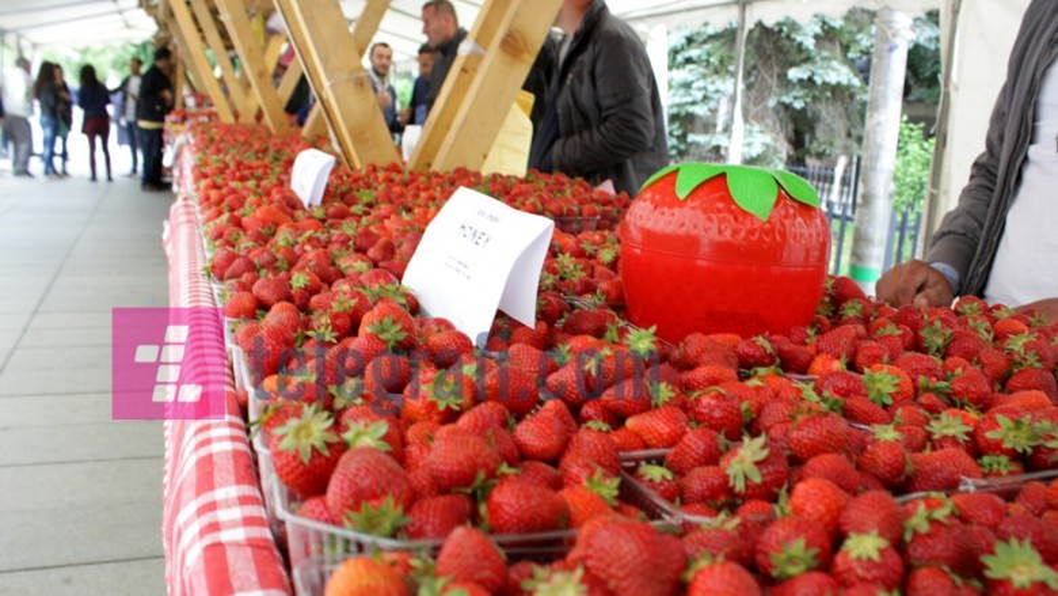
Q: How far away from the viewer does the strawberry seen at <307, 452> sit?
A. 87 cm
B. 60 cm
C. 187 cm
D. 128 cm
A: B.
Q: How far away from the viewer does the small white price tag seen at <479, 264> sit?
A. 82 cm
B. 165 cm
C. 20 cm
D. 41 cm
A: A.
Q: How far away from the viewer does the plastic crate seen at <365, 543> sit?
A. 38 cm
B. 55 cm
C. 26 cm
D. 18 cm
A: B.
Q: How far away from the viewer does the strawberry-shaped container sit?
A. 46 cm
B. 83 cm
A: B.
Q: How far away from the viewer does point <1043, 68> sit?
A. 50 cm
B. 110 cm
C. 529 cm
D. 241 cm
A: B.
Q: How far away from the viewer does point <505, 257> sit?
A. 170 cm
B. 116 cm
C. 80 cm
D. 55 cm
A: C.
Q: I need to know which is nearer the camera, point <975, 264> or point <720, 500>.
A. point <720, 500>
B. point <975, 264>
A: A.
